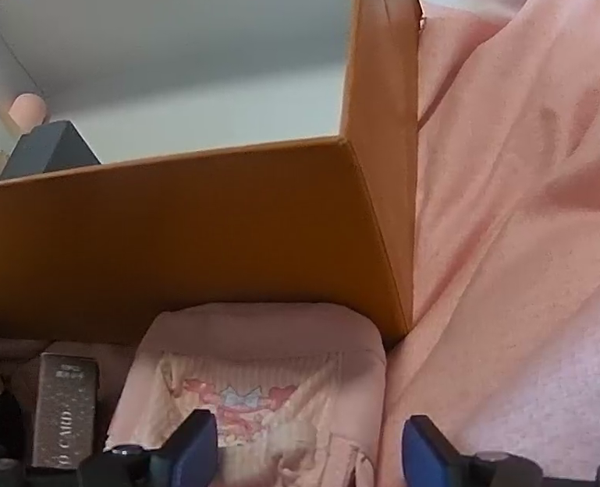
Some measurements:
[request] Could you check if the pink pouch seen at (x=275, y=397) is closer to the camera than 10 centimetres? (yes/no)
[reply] No
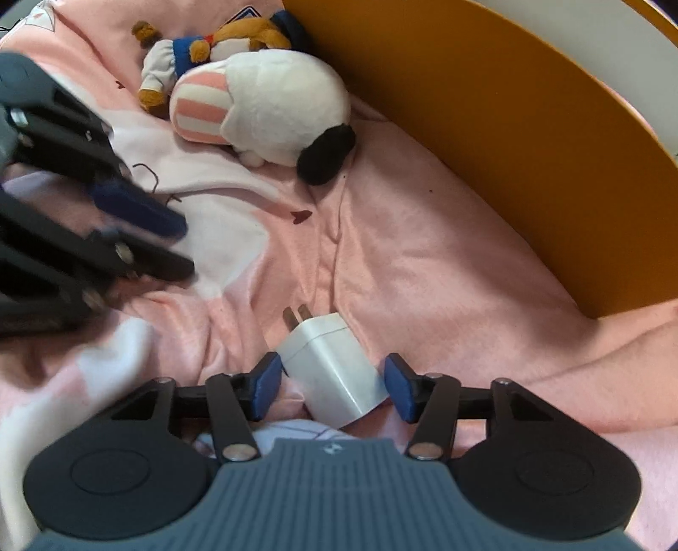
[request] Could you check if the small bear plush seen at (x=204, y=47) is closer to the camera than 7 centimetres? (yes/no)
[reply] No
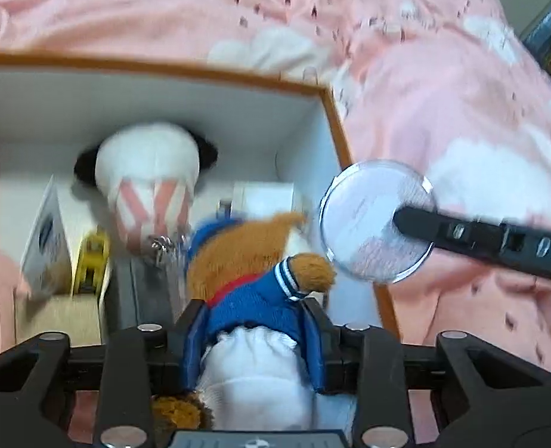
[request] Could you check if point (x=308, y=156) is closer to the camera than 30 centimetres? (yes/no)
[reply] No
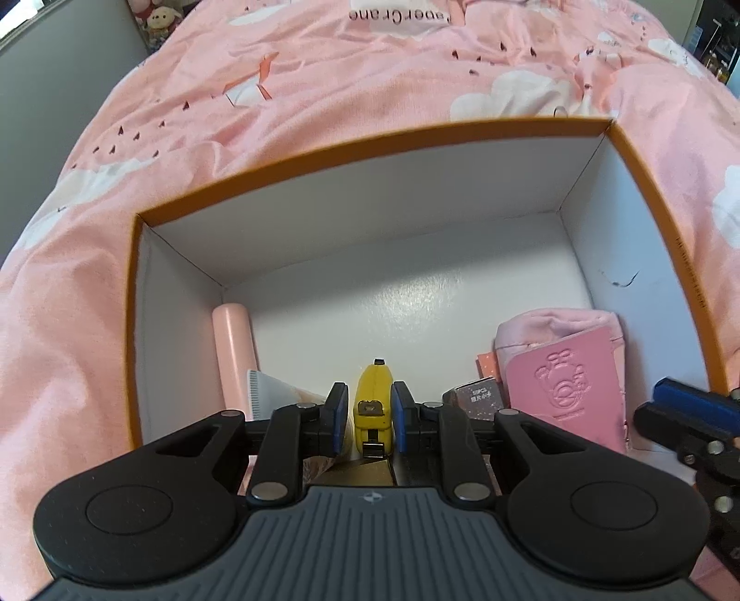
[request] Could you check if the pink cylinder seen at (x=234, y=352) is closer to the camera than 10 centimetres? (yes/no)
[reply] No
